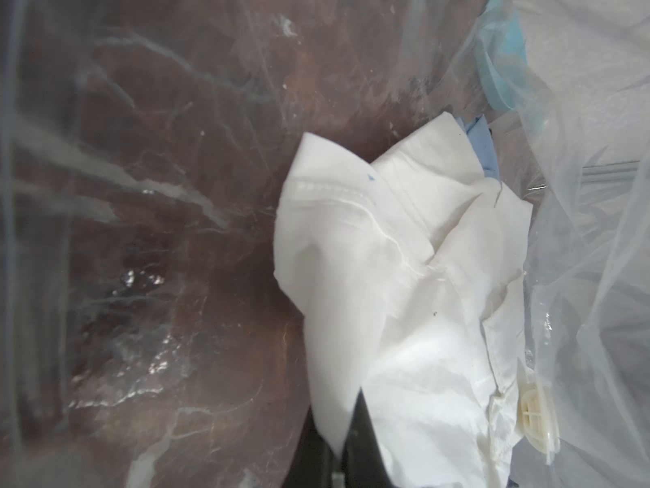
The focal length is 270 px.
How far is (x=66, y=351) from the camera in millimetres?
108

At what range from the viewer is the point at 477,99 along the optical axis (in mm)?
352

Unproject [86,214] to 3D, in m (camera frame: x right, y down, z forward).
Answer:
(-0.091, -0.011, 0.110)

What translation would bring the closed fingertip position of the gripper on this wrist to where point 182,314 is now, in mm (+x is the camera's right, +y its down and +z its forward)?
(-72, -19, 37)

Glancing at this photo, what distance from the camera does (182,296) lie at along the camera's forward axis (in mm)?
132

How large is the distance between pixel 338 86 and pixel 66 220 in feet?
0.544

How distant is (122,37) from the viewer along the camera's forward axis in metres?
0.114

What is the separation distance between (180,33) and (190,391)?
157 mm

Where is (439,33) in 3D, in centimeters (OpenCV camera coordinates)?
(12.2, -20.9, 28.1)

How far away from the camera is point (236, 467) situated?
0.502 ft

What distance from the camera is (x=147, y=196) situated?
122 millimetres

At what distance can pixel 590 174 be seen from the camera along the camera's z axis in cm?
67.9

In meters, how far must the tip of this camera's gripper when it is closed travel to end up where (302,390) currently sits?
0.096

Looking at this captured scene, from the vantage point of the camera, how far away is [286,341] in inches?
6.73

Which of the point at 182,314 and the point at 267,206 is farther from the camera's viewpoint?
the point at 267,206

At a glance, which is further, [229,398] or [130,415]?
[229,398]

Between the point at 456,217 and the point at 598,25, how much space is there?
1.559ft

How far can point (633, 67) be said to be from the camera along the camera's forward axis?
0.455 m

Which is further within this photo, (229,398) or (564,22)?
(564,22)

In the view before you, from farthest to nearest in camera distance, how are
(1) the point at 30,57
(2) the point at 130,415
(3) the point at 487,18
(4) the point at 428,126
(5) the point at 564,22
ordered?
1. (5) the point at 564,22
2. (3) the point at 487,18
3. (4) the point at 428,126
4. (2) the point at 130,415
5. (1) the point at 30,57

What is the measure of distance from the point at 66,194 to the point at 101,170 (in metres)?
0.014

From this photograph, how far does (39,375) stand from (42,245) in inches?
1.73

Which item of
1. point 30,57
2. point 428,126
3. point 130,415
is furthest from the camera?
point 428,126

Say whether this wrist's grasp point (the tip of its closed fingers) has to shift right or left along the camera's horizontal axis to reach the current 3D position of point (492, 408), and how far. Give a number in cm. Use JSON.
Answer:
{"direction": "right", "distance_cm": 17.1}

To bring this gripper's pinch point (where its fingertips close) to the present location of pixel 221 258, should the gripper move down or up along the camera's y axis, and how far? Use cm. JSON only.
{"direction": "up", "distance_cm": 4.3}

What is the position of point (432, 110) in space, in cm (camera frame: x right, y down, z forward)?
(11.3, -13.0, 27.7)
